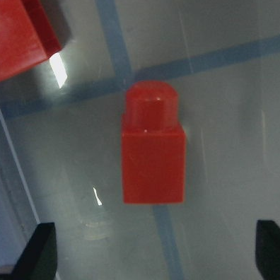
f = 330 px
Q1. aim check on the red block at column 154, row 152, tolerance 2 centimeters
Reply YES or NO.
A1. NO

